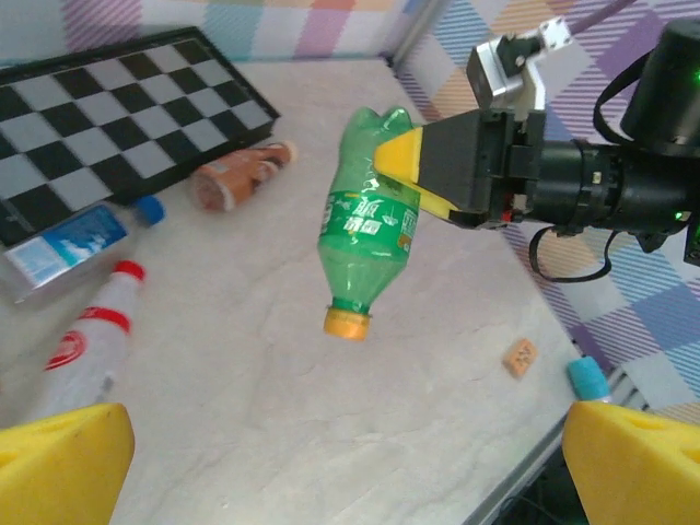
What depth would a depth sensor at the camera report for the blue-capped bottle @ [72, 246]?
Answer: ~15.2 inches.
What depth would a depth sensor at the camera report for the brown bottle @ [234, 176]?
Answer: ~19.4 inches.
What depth would a depth sensor at the camera report for pixel [165, 162]?
Answer: ~19.0 inches.
What depth would a depth sensor at the camera report for pixel [117, 63]?
Answer: ~20.3 inches.
What depth would a depth sensor at the camera report for the red-capped bottle @ [82, 339]?
Answer: ~14.1 inches.
What depth would a depth sensor at the camera report for the green bottle @ [370, 224]?
Answer: ~10.9 inches.
What is the Euclidean distance between the brown bottle @ [234, 176] and the blue-capped bottle @ [72, 246]?
Answer: ~7.1 inches.
is the camera less than 6.6 inches away from pixel [448, 196]
Answer: No.
